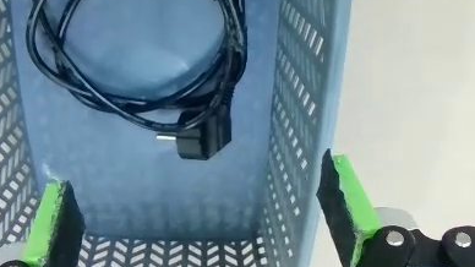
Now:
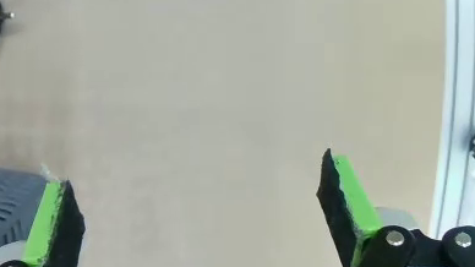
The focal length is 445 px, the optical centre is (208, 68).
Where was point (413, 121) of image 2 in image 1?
out of view
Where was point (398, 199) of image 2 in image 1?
out of view
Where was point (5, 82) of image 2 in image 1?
out of view
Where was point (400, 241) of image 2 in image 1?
on the gripper
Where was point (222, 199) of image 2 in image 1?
out of view
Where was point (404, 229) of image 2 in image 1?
on the gripper
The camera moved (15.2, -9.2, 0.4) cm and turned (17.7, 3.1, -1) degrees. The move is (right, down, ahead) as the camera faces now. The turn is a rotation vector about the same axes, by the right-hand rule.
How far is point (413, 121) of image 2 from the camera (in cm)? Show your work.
Match in image 1: out of view, so can't triangulate
Estimated depth ≈ 32.2 cm
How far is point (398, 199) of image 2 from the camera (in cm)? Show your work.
Match in image 1: out of view, so can't triangulate
Estimated depth ≈ 32.5 cm
